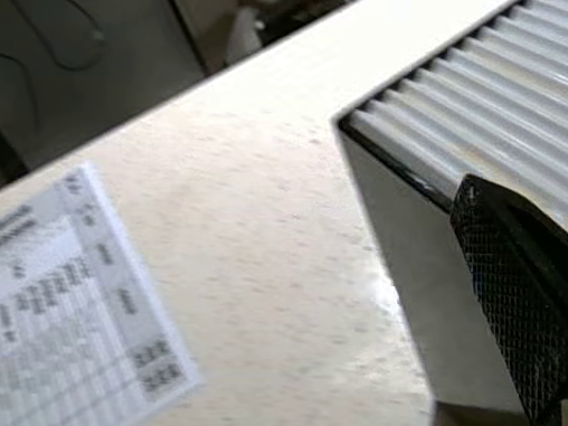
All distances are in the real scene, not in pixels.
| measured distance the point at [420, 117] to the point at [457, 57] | 2.4 cm. |
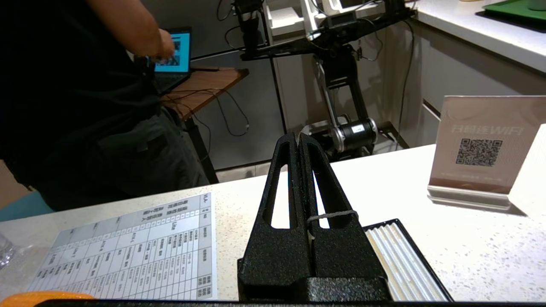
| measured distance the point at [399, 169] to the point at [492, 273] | 19.4 cm. |
